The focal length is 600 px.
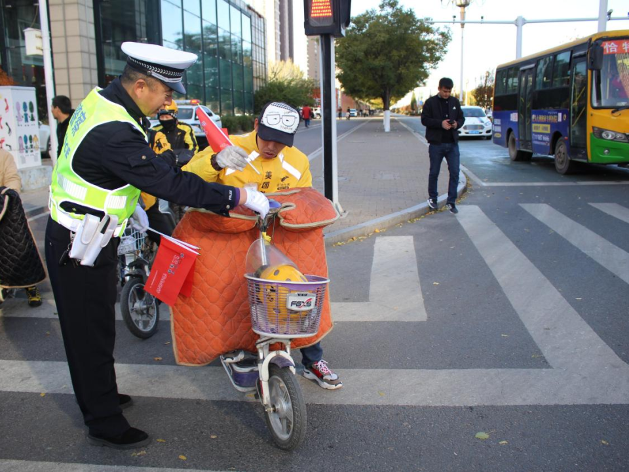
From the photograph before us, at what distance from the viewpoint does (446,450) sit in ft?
9.99

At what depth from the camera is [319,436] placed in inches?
127

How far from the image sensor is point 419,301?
215 inches

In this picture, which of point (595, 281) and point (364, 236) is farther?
point (364, 236)

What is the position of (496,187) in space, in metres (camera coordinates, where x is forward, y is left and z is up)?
(12.35, -3.77, 1.01)

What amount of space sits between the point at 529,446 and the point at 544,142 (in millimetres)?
13540

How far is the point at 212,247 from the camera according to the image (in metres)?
3.27

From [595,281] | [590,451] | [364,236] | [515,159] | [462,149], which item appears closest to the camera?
[590,451]

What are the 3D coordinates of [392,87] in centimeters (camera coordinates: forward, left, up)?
(3941, -516, 979)

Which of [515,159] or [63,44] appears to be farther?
[63,44]

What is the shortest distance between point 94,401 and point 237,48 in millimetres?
42925

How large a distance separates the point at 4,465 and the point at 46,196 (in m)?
9.58

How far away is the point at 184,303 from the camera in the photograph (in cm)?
335

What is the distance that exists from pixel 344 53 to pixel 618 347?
35.7 m

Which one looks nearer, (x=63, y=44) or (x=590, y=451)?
(x=590, y=451)

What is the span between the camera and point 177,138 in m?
6.88

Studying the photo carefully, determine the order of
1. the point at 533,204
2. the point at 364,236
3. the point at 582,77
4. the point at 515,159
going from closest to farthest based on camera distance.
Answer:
the point at 364,236, the point at 533,204, the point at 582,77, the point at 515,159

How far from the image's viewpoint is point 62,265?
116 inches

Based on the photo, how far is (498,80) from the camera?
65.0ft

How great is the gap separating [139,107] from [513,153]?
54.0ft

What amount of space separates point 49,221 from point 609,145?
38.6ft

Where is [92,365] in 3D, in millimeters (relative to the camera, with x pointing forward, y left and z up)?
(3085, 1146, -668)

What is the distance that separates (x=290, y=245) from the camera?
333cm
